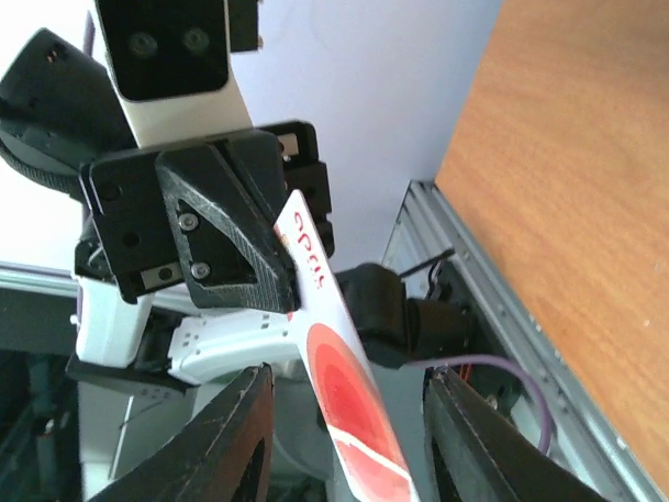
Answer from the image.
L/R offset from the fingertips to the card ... 7 mm to the left
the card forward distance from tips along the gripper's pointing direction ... 17 mm
